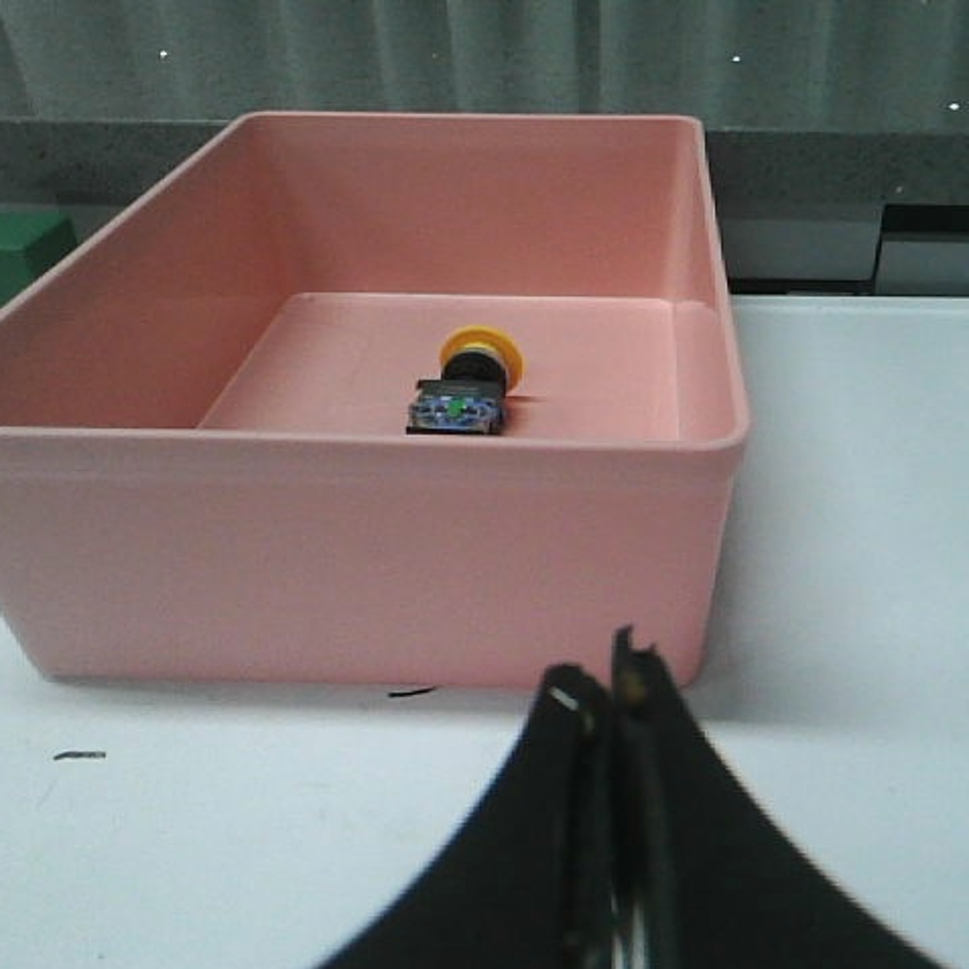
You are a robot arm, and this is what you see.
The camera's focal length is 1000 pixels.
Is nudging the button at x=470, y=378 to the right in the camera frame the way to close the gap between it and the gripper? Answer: yes
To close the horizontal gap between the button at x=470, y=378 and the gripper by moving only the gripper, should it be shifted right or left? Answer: left
